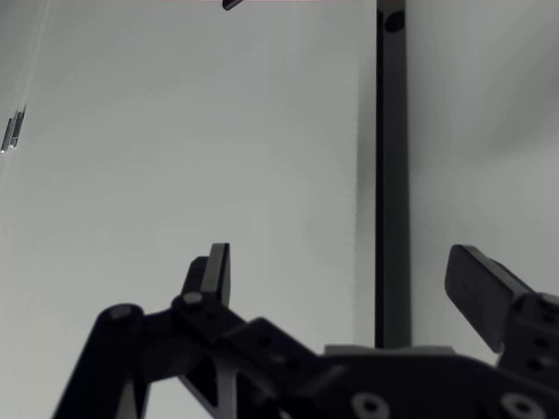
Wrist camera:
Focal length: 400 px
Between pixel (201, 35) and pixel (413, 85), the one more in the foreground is pixel (413, 85).
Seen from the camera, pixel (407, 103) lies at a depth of 233 millimetres.
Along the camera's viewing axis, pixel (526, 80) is 196 millimetres out.
